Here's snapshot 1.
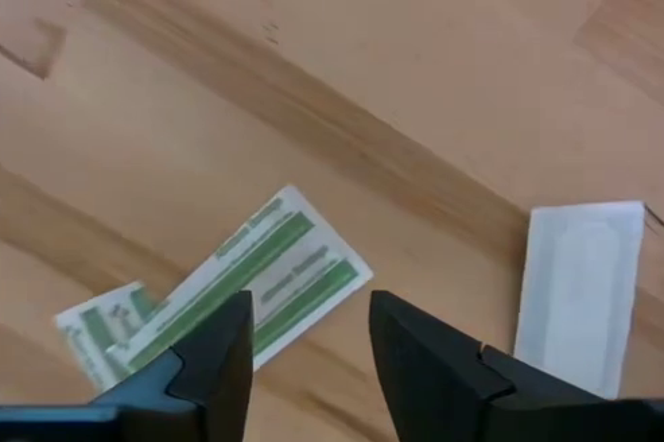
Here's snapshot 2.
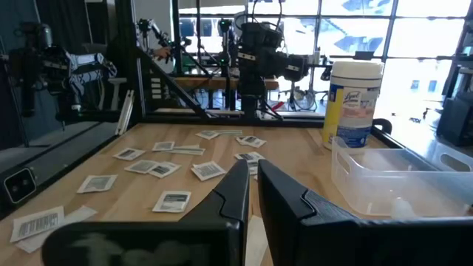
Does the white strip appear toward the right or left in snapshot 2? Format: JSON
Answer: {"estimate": "left"}
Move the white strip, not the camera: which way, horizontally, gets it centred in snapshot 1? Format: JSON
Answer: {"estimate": "left"}
